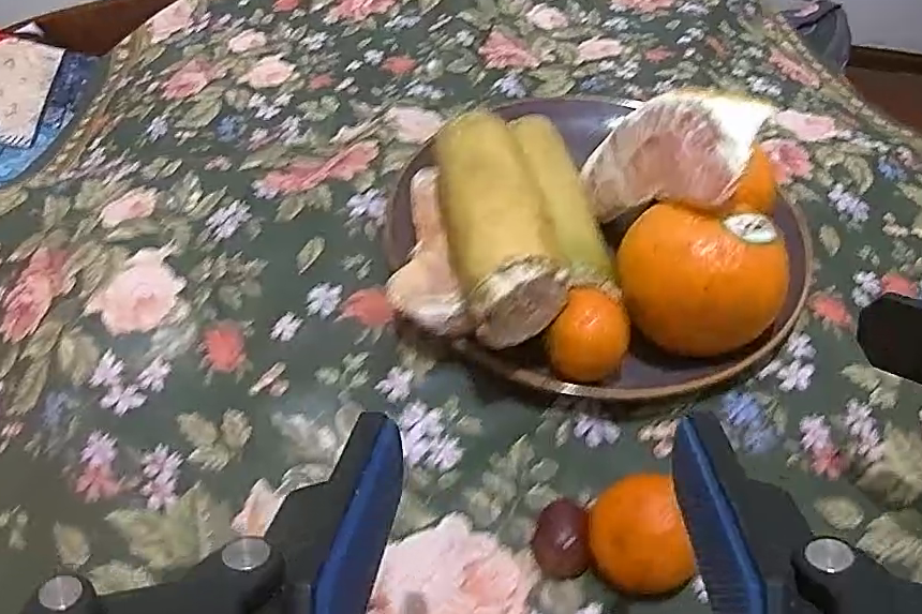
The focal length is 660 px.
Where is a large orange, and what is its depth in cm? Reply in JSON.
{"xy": [702, 279], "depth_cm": 22.5}
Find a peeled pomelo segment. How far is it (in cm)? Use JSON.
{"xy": [685, 148], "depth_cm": 24.6}
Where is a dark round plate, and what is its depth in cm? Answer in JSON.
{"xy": [649, 375], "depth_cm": 24.7}
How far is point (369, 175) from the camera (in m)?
0.32
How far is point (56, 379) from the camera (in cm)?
19.7
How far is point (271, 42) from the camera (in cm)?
49.4
